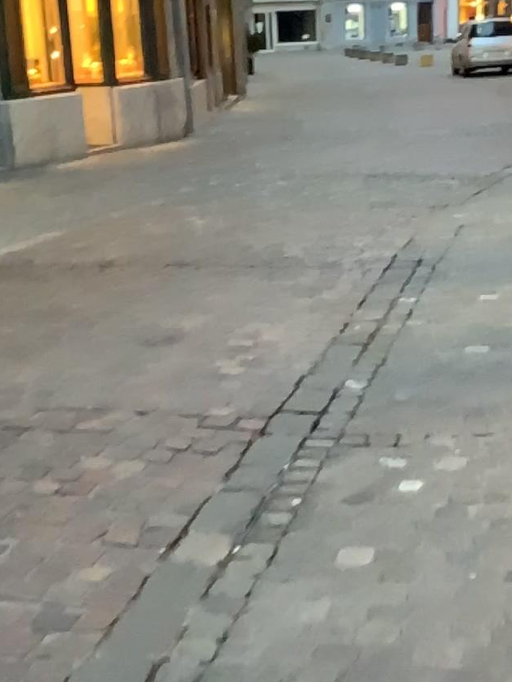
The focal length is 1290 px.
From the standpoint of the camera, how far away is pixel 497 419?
4.20 metres

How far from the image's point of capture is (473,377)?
185 inches

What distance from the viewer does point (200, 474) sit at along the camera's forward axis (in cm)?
386

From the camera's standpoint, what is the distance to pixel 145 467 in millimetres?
3916

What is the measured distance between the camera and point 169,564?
323 cm
